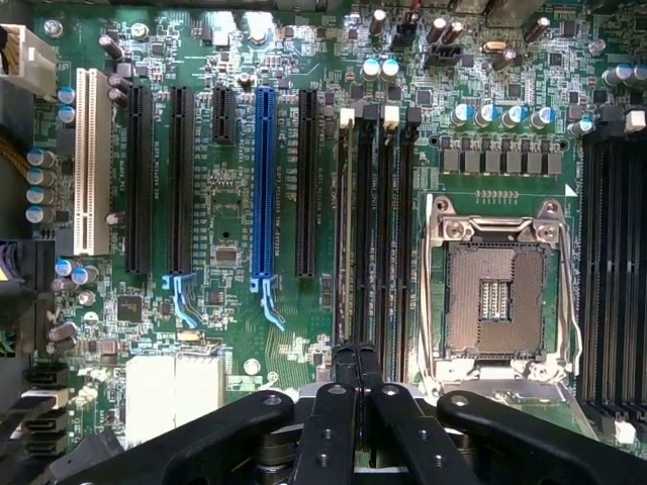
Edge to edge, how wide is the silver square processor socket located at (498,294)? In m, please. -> 0.048
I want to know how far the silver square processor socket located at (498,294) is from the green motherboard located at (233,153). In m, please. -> 0.150
